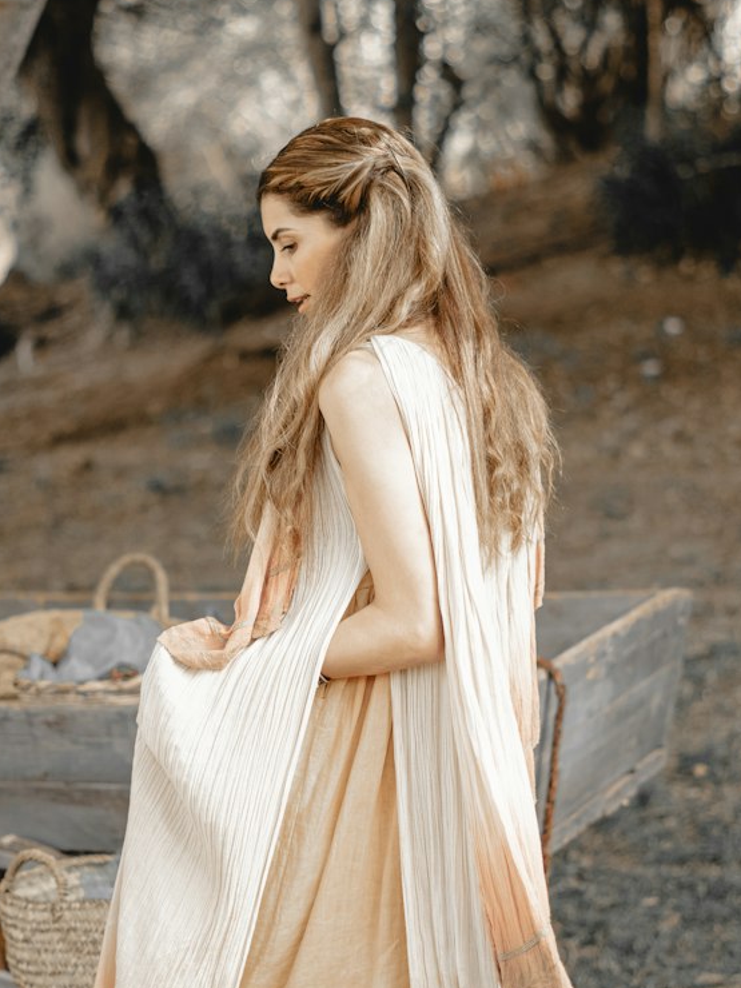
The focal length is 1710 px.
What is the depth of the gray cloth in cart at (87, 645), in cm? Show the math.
Endpoints: (29, 657), (160, 632)
Actual span ~ 33.1 cm
Span in pixels = sqrt((160 - 29)**2 + (657 - 632)**2) = 133 px
Depth = focal length * actual span / span in pixels = 1710 * 33.1 / 133 = 425.6 cm
